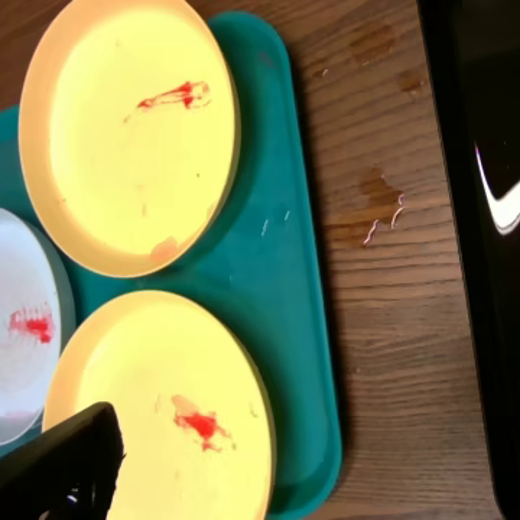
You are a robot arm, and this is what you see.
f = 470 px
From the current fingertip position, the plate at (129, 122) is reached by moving 13.0 centimeters left, 2.4 centimeters up and 25.2 centimeters forward.
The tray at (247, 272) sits 28.8 centimeters from the camera.
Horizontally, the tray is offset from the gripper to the left.
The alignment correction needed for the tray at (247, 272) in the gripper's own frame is 4.5 centimeters left and 5.7 centimeters down.
